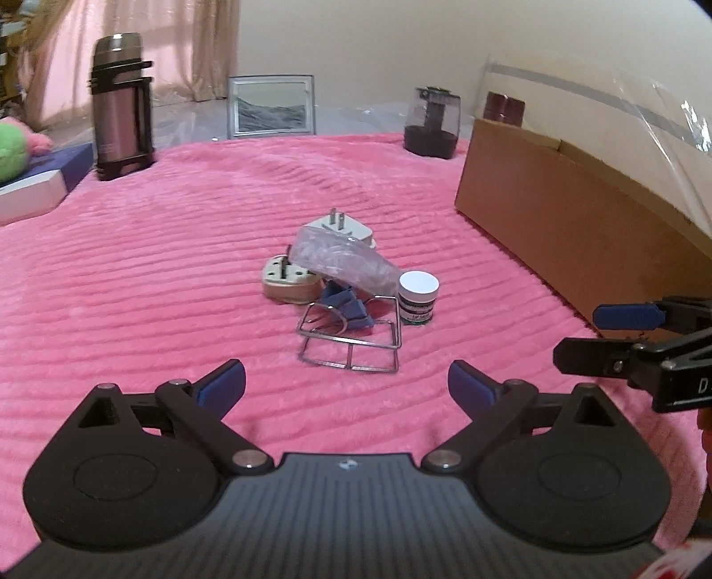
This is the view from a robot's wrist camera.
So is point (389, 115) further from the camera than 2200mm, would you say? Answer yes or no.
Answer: No.
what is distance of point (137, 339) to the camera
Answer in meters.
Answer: The distance from the camera to point (137, 339) is 0.215m.
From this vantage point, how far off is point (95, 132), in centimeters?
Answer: Looking through the camera, point (95, 132) is about 45.1cm away.
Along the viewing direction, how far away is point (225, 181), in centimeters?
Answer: The z-distance from the camera to point (225, 181) is 46.2cm.
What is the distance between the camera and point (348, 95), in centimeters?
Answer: The estimated depth of point (348, 95) from the camera is 128.5cm.
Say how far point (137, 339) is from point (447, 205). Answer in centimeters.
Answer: Measured point to point, point (137, 339) and point (447, 205) are 41.2cm apart.
